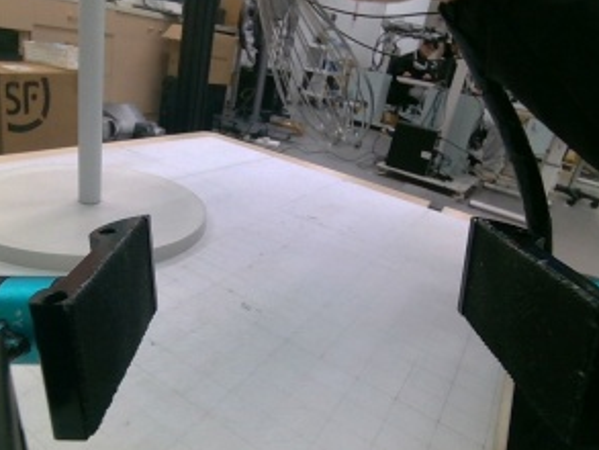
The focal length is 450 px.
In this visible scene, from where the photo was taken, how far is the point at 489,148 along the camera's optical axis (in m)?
3.807

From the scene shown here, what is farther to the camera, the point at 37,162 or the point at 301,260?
the point at 37,162

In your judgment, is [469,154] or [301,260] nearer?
[301,260]

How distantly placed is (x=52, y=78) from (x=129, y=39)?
1448 mm

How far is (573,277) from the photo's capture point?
8.0 cm

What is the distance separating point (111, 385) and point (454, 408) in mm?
230

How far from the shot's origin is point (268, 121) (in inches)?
152.43

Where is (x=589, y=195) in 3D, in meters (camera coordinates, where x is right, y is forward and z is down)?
(2.477, 3.977, -0.255)

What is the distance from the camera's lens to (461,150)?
358.4 cm

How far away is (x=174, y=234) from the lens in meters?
0.357

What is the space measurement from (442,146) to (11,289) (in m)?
3.649

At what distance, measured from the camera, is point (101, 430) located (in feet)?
0.627

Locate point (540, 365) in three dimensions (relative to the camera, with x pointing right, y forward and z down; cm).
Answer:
(4.3, 8.4, 2.5)

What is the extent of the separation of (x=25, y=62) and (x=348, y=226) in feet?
6.554

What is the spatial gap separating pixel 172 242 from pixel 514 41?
11.18 inches

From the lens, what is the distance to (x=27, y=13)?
245.7 centimetres

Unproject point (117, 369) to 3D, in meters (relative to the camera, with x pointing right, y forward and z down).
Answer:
(-0.035, 0.082, 0.027)

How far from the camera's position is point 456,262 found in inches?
18.14

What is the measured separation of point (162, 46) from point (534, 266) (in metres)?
3.670

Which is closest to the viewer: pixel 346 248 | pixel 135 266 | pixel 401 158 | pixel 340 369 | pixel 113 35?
pixel 135 266

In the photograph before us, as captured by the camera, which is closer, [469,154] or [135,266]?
[135,266]

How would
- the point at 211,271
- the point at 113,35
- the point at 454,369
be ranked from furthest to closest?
the point at 113,35, the point at 211,271, the point at 454,369

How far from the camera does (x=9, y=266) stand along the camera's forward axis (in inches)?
11.29
